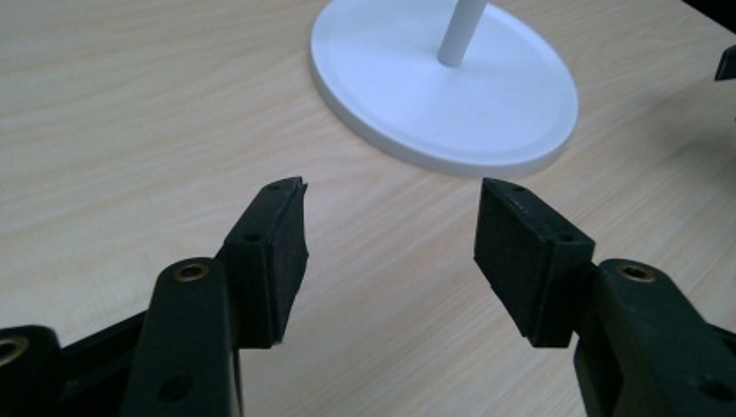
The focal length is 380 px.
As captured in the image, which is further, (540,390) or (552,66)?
(552,66)

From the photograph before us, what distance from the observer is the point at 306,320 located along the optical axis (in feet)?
0.58

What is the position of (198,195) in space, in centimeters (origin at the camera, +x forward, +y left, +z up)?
(20.1, 9.0, 0.7)

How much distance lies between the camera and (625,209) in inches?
9.96

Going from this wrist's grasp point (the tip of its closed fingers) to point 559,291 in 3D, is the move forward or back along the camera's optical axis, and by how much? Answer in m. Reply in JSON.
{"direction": "back", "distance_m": 0.033}

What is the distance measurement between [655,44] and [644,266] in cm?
44.0

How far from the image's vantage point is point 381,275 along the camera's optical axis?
0.20 m

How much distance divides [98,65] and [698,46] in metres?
0.56

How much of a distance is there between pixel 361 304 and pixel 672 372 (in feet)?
0.47

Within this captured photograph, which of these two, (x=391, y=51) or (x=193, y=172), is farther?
(x=391, y=51)

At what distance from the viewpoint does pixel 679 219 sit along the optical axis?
25.7 centimetres

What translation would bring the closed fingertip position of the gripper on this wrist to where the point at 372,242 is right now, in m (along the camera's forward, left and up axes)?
(0.093, 0.007, -0.016)

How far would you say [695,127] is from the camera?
0.32 metres

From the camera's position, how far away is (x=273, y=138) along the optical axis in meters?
0.23

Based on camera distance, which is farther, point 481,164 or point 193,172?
point 481,164

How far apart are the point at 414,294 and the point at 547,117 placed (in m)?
0.17

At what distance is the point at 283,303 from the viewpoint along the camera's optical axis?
3.31 inches

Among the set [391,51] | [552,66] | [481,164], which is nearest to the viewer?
[481,164]

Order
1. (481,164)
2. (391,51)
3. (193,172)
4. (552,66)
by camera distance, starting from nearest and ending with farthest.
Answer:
(193,172)
(481,164)
(391,51)
(552,66)

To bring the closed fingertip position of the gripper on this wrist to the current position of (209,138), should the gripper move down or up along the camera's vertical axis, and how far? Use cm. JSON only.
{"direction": "up", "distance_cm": 4.4}

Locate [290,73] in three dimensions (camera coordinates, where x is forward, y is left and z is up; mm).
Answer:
(264, 54, 95)

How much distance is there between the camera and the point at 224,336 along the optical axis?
5.7 cm

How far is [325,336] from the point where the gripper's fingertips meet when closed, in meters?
0.09

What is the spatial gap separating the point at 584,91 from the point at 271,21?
10.40 inches

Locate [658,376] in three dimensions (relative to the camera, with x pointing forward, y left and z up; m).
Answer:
(0.050, -0.039, -0.022)

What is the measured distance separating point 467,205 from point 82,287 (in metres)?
0.20

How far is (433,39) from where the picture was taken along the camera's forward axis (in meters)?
0.30
